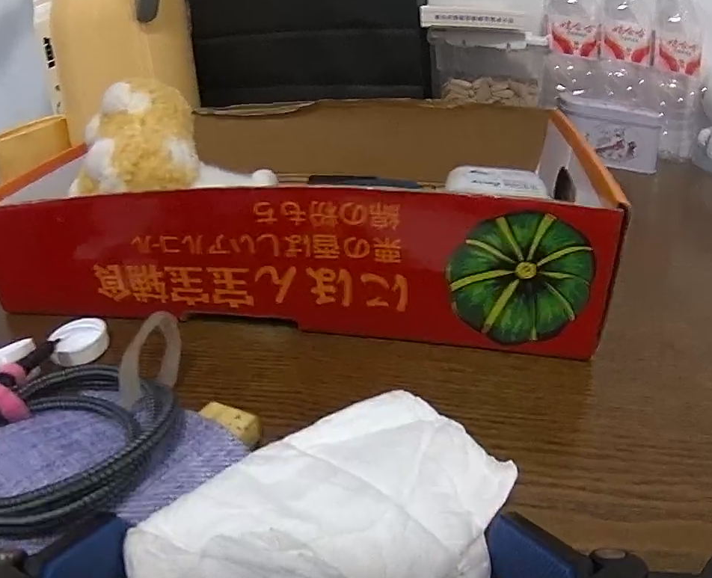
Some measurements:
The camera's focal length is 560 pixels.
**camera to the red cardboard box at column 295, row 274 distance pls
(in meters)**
0.236 m.

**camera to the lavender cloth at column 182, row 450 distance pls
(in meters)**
0.162 m.

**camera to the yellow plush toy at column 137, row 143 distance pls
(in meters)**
0.247 m.

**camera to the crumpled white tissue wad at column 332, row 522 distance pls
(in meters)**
0.108 m.

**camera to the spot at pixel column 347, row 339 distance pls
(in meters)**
0.247 m.

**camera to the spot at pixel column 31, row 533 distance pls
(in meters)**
0.125 m.

